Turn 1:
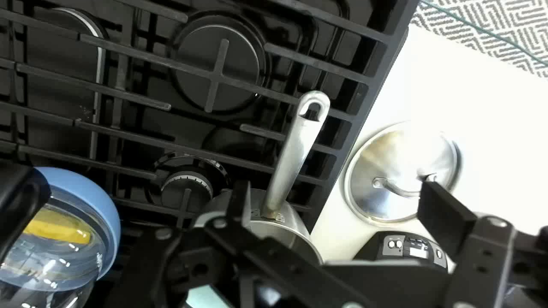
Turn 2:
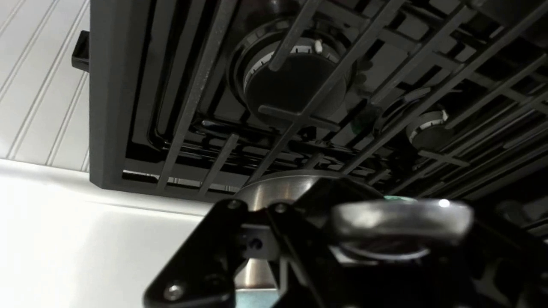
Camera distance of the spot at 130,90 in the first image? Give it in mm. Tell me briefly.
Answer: I'd estimate 381 millimeters.
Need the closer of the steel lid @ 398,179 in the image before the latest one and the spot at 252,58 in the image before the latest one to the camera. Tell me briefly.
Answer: That's the spot at 252,58 in the image before the latest one.
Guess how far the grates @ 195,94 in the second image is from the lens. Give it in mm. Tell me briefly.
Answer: Roughly 262 millimeters from the viewpoint.
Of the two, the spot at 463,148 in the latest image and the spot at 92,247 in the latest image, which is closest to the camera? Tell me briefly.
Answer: That would be the spot at 463,148 in the latest image.
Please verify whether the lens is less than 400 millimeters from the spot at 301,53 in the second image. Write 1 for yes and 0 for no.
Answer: 1
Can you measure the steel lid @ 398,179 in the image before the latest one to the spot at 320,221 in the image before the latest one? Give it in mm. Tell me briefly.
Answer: About 137 millimeters apart.
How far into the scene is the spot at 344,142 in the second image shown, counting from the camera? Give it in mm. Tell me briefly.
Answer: Close to 410 millimeters.
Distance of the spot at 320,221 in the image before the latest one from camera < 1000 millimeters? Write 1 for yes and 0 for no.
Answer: 1
